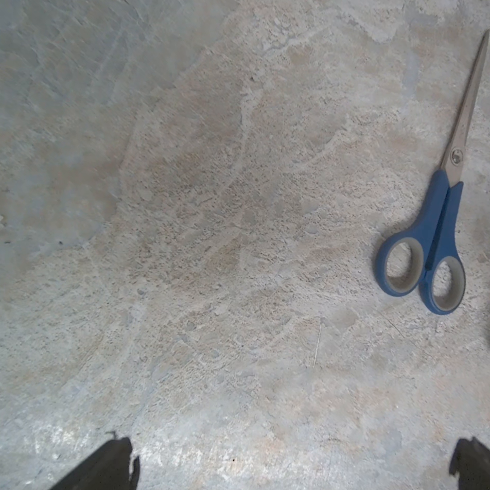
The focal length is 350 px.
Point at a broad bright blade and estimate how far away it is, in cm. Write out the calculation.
Pixel: (454, 157)
Endpoints: (448, 181), (485, 31)
Span in pixels = sqrt((485 - 448)**2 + (181 - 31)**2) = 154 px
Real span ~ 9.7 cm
Distance = focal length * real span / span in pixels = 350 * 9.7 / 154 = 22.0 cm
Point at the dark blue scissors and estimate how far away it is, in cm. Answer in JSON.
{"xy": [427, 238], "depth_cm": 20.5}
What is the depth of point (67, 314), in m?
0.15
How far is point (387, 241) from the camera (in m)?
0.20
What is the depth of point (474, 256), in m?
0.23
